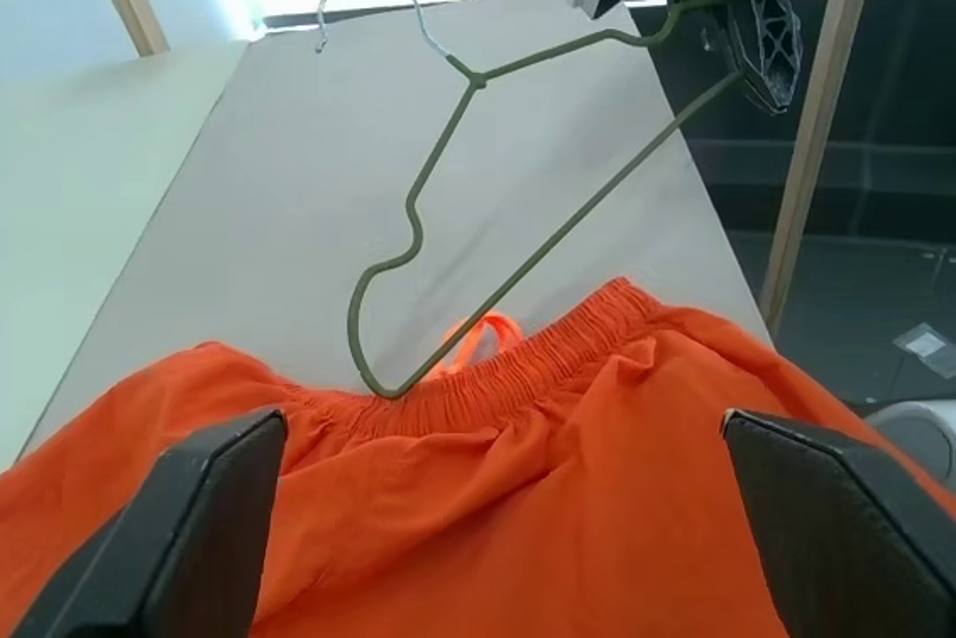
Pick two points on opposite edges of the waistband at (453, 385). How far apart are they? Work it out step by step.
Real size ≈ 14.2 cm
Endpoints: (337, 424), (646, 321)
Apparent size = √((646 − 337)² + (424 − 321)²) = 326 px
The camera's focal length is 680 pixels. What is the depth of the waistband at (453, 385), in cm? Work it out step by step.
Depth = focal length × real size / apparent size = 680 × 14.2 / 326 = 29.6 cm
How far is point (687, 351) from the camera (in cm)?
27.5
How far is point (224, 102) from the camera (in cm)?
62.6
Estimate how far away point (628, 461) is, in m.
0.259
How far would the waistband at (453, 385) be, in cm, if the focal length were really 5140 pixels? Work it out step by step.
Depth = focal length × real size / apparent size = 5140 × 14.2 / 326 = 223.9 cm
